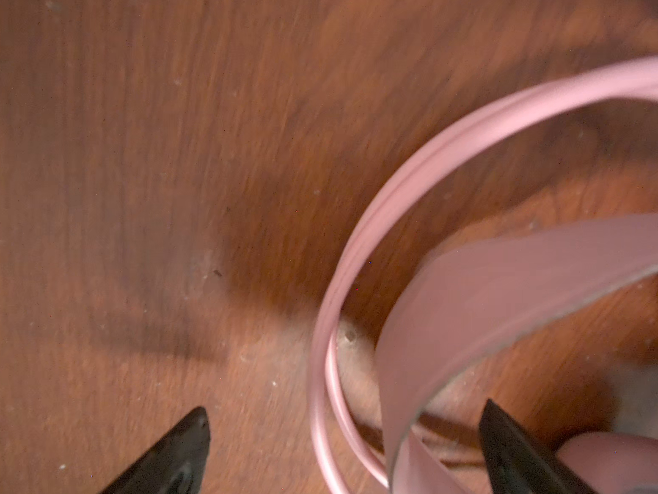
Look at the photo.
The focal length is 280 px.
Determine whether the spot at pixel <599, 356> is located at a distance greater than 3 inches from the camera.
yes
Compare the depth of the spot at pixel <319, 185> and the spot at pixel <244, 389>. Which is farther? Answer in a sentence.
The spot at pixel <244, 389> is further away.
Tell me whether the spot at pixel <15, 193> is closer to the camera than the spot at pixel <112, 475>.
yes
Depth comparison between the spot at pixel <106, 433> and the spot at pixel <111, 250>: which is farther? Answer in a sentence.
The spot at pixel <106, 433>, it's more distant.
